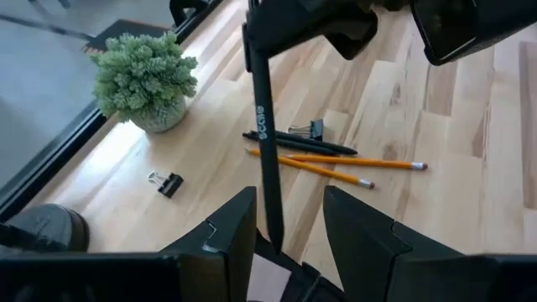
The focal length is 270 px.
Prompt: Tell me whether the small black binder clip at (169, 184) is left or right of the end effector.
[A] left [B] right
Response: A

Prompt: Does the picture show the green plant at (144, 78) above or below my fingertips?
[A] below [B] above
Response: B

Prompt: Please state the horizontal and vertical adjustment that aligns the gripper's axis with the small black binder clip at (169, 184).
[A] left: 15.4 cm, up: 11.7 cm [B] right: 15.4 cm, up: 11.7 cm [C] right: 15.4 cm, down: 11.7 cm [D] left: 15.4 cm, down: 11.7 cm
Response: D

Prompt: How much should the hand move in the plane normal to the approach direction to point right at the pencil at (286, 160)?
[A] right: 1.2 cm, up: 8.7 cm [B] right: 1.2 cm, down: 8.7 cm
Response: B

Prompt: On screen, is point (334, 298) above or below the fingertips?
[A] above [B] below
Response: B

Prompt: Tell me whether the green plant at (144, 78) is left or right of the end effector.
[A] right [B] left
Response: B

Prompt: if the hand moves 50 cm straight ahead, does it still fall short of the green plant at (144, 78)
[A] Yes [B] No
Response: B

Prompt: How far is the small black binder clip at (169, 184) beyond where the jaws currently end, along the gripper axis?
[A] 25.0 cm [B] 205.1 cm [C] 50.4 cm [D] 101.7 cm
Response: A

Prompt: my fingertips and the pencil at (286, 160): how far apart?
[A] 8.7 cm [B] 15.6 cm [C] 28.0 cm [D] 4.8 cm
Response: C

